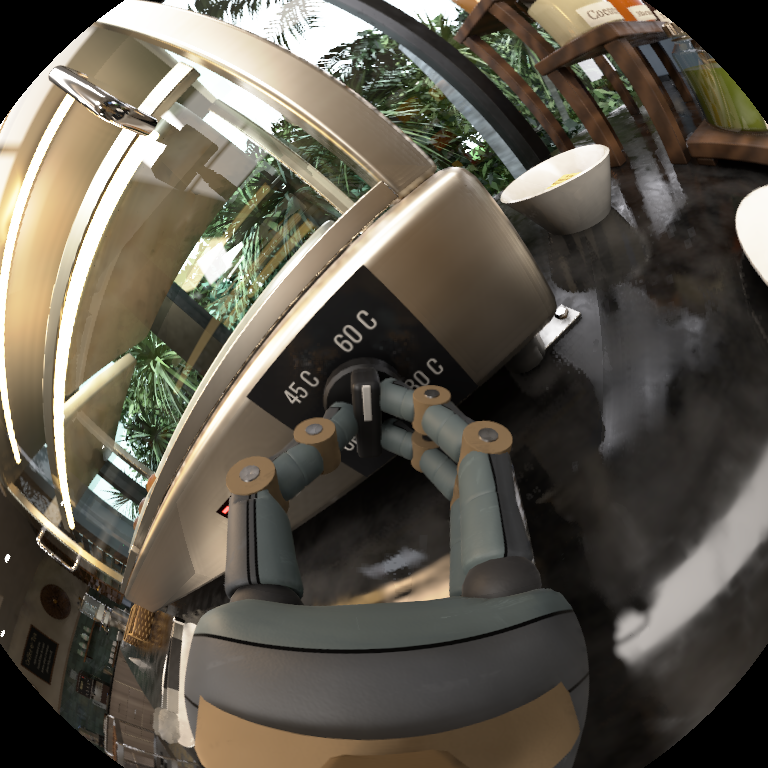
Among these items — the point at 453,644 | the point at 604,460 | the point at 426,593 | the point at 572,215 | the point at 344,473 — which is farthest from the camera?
the point at 572,215

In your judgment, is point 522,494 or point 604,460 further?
point 522,494

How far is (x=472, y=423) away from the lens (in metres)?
0.080

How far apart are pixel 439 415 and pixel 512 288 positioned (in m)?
0.076

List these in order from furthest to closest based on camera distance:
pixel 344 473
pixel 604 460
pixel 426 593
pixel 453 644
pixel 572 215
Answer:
pixel 572 215 → pixel 344 473 → pixel 426 593 → pixel 604 460 → pixel 453 644

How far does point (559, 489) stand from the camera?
0.103 metres

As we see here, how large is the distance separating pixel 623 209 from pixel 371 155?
249 millimetres

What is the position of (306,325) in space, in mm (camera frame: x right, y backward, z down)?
(-33, -114, -25)

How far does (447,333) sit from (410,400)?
0.144 feet

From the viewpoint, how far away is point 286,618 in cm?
3.2

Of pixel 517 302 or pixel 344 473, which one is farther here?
pixel 344 473

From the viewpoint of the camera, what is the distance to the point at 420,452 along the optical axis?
0.339 ft

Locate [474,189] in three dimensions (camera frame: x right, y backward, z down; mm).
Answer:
(39, -95, -83)

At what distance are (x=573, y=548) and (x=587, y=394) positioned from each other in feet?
0.256

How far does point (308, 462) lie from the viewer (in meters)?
0.086

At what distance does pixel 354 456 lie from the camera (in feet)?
0.499

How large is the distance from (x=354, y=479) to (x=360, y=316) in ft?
0.323

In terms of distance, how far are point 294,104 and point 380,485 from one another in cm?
25.0

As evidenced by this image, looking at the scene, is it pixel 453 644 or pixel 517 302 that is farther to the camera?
pixel 517 302

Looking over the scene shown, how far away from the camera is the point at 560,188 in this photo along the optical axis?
0.158 metres

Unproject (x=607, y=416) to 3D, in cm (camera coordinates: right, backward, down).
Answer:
(10.7, -10.3, 1.6)

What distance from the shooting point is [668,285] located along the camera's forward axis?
100 millimetres

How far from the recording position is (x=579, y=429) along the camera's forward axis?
0.113 metres
